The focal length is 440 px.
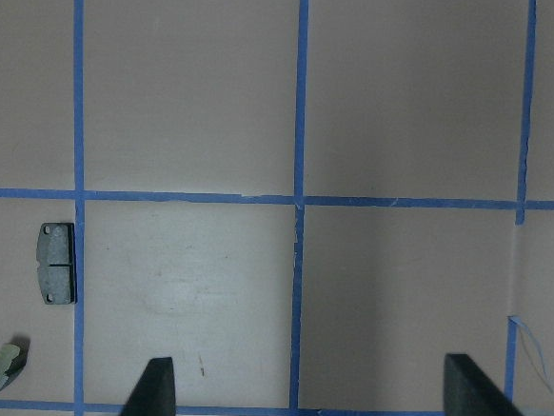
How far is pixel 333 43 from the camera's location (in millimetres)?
472

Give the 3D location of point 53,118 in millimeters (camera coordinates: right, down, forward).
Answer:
(-241, -97, 473)

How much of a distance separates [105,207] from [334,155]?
0.841ft

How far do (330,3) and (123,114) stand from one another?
25.2 centimetres

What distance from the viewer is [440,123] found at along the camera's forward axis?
0.479 meters

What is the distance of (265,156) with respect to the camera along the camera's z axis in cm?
47.9

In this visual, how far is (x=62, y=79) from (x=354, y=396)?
1.553 feet

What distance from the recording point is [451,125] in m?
0.479

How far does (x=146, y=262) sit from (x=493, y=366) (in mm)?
404

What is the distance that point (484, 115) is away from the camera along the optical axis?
1.572 feet

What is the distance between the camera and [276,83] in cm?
47.4

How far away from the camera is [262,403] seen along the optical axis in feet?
1.628

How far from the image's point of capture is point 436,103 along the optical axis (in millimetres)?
478

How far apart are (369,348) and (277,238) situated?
16.1cm

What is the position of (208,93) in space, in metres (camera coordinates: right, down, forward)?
(-0.073, -0.123, 0.474)

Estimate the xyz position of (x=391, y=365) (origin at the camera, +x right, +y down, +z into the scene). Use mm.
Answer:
(128, 176, 496)

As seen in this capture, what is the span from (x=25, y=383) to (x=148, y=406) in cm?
47.3

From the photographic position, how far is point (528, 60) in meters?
0.476
